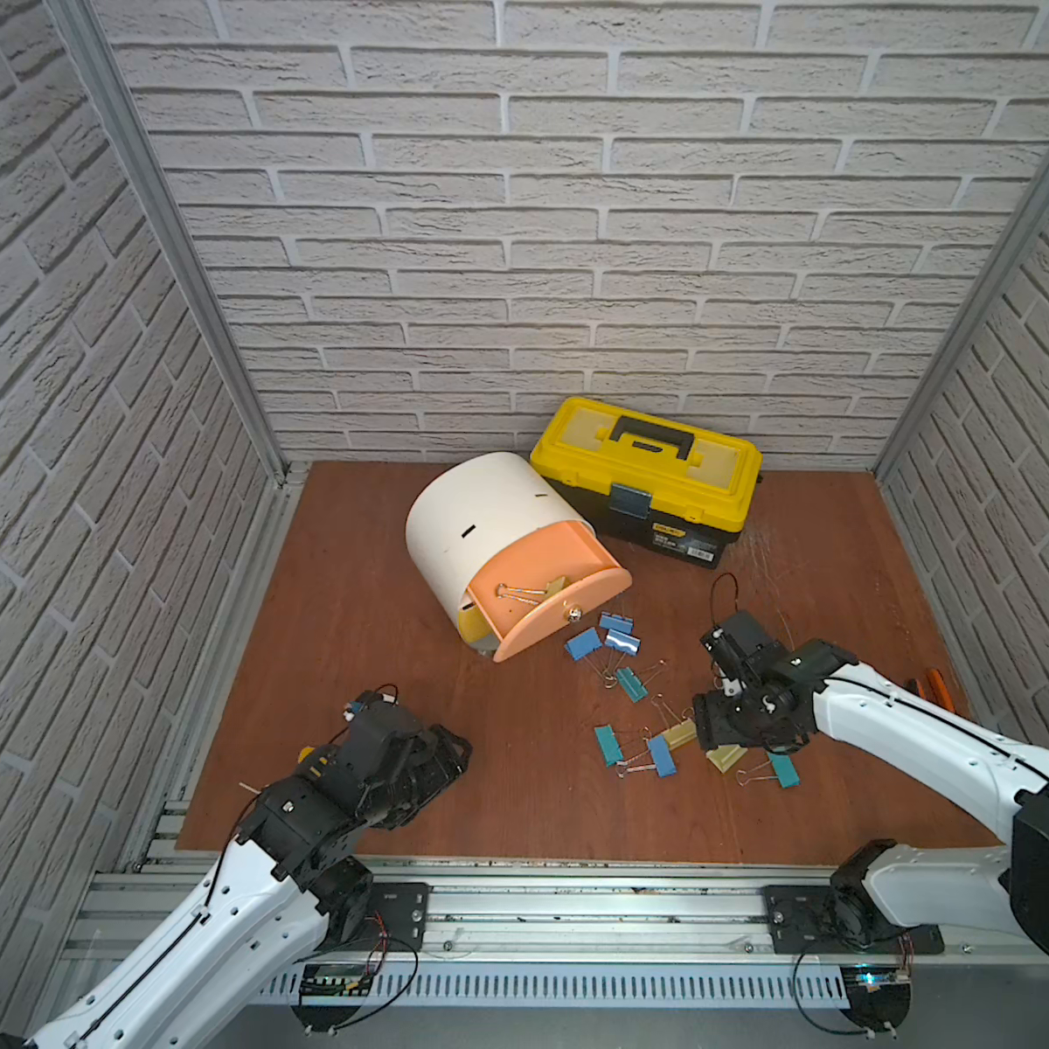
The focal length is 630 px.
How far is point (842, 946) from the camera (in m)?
0.74
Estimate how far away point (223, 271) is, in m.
0.96
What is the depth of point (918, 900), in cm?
59.3
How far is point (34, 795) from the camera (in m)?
0.68
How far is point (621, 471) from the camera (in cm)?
101.5
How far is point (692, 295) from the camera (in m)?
0.99
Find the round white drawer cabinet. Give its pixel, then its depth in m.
(471, 505), 0.896 m
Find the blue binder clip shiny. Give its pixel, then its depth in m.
(625, 642), 0.979 m
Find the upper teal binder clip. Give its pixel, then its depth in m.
(631, 683), 0.940 m
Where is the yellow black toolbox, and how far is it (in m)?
(684, 494), 0.978 m
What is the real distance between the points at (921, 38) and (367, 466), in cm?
104.2
